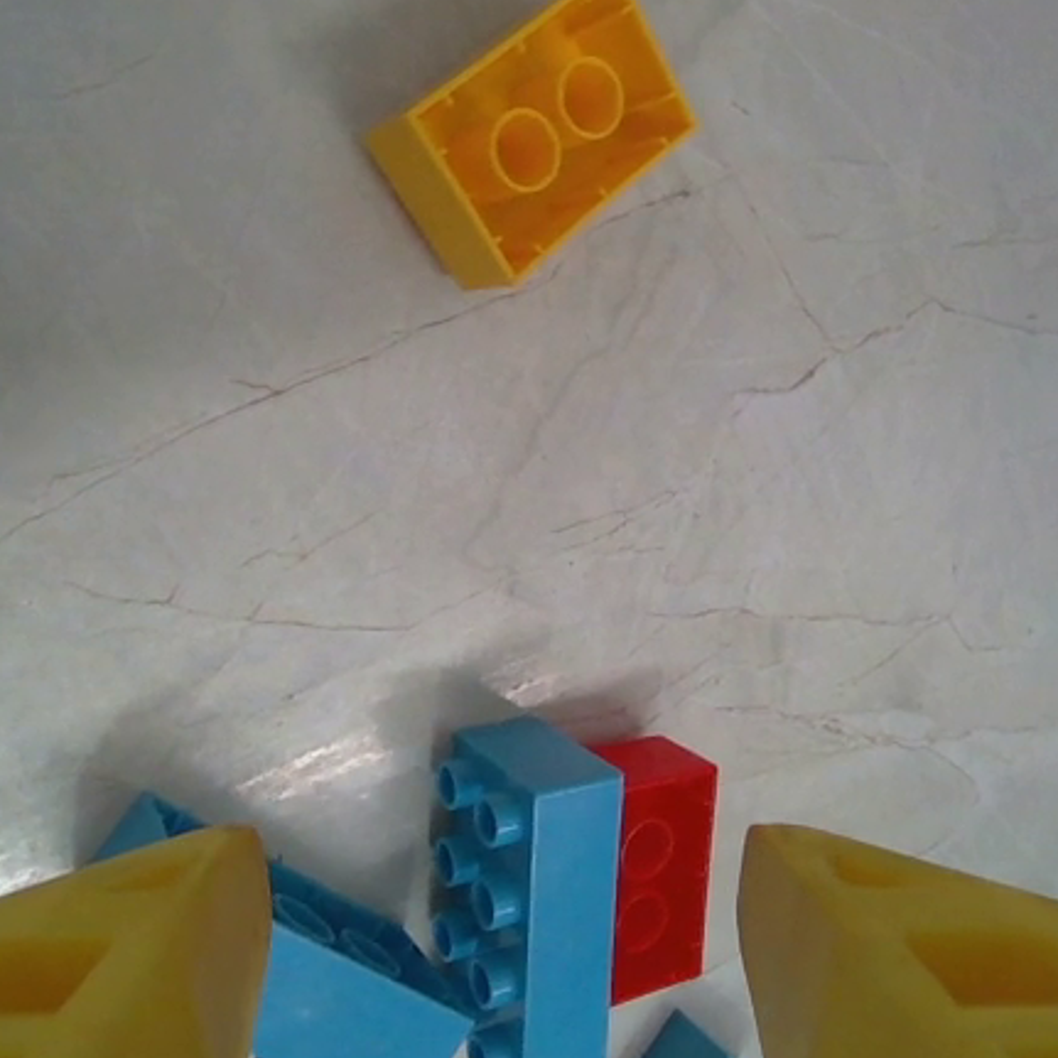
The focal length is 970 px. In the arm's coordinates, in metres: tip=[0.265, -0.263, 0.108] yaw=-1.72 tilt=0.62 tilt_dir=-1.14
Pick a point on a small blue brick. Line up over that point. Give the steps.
Small blue brick: at (357, 1015)
Going straight down, the gripper lands at: (237, 660)
Error right in the picture ~ 0.008 m
Error up in the picture ~ -0.053 m
Picture right, in the arm's axes = (cos(yaw), sin(yaw)) = (cos(-1.72), sin(-1.72)) = (-0.149, -0.989)
Picture up, in the arm's axes = (-sin(yaw), cos(yaw)) = (0.989, -0.149)
Move = error right * picture right + error up * picture up = 0.008 * (-0.149, -0.989) + (-0.053) * (0.989, -0.149) = (-0.054, 0.000) m
New position = tip + move = (0.265, -0.263) + (-0.054, 0.000) = (0.211, -0.263) m
Length of the move = sqrt((-0.054)**2 + 0.000**2) = 0.054 m
Lined up before moving (within 0.02 m)? 0.054 >= 0.02, so no
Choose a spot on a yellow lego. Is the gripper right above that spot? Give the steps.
Yellow lego: at (526, 143)
Going straight down, the gripper lands at: (237, 660)
Error right in the picture ~ 0.045 m
Error up in the picture ~ 0.087 m
Picture right, in the arm's axes = (cos(yaw), sin(yaw)) = (cos(-1.72), sin(-1.72)) = (-0.149, -0.989)
Picture up, in the arm's axes = (-sin(yaw), cos(yaw)) = (0.989, -0.149)
Move = error right * picture right + error up * picture up = 0.045 * (-0.149, -0.989) + 0.087 * (0.989, -0.149) = (0.079, -0.057) m
New position = tip + move = (0.265, -0.263) + (0.079, -0.057) = (0.344, -0.320) m
Length of the move = sqrt(0.079**2 + (-0.057)**2) = 0.097 m
Lined up (within 0.02 m)? 0.097 >= 0.02, so no
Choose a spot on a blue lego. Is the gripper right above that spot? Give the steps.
Blue lego: at (526, 853)
Going straight down, the gripper lands at: (237, 660)
Error right in the picture ~ 0.041 m
Error up in the picture ~ -0.034 m
Picture right, in the arm's axes = (cos(yaw), sin(yaw)) = (cos(-1.72), sin(-1.72)) = (-0.149, -0.989)
Picture up, in the arm's axes = (-sin(yaw), cos(yaw)) = (0.989, -0.149)
Move = error right * picture right + error up * picture up = 0.041 * (-0.149, -0.989) + (-0.034) * (0.989, -0.149) = (-0.040, -0.035) m
New position = tip + move = (0.265, -0.263) + (-0.040, -0.035) = (0.225, -0.298) m
Length of the move = sqrt((-0.040)**2 + (-0.035)**2) = 0.053 m
Lined up (within 0.02 m)? 0.053 >= 0.02, so no
